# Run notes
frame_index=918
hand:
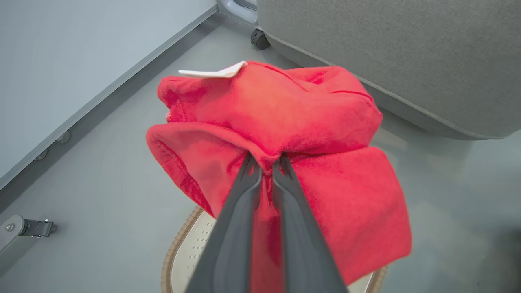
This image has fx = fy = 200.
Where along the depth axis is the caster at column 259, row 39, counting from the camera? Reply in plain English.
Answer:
Its depth is about 59.8 cm.
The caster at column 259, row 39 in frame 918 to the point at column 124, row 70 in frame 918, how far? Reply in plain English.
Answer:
Best guess: 38.0 cm.
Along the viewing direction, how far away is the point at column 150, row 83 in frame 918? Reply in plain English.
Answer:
The point at column 150, row 83 in frame 918 sits about 60.3 cm away.
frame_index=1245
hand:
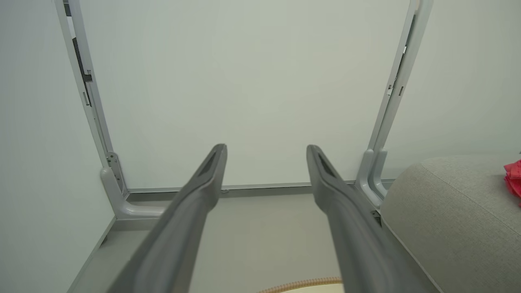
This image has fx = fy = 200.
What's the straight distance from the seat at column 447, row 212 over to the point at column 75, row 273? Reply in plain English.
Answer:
About 88.3 cm.
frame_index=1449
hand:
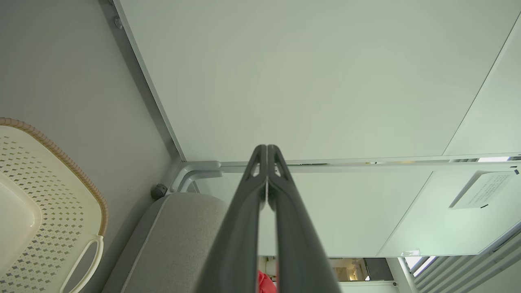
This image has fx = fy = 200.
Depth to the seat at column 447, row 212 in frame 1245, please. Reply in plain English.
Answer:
44.2 cm from the camera.
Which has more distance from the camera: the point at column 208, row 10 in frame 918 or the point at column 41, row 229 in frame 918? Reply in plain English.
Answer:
The point at column 208, row 10 in frame 918 is deeper.
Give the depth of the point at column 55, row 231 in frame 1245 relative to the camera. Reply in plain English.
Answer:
The depth is 39.1 cm.
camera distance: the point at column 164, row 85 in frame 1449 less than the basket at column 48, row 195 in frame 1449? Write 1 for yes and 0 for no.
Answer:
0
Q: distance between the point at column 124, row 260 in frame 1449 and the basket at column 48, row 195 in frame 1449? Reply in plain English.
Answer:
Looks like 29.6 cm.
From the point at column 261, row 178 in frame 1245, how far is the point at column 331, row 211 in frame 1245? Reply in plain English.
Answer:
About 73.9 cm, straight-line.
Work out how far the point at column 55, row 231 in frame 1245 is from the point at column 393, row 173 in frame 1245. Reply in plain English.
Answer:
Approximately 116.5 cm.
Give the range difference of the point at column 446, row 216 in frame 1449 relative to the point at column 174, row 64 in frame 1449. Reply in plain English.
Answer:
Just about 46.2 cm.
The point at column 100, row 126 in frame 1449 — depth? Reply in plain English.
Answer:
The depth is 56.0 cm.
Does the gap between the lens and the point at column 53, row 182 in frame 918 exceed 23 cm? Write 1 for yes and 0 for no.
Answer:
1
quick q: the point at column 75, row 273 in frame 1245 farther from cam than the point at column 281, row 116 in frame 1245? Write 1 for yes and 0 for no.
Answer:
0
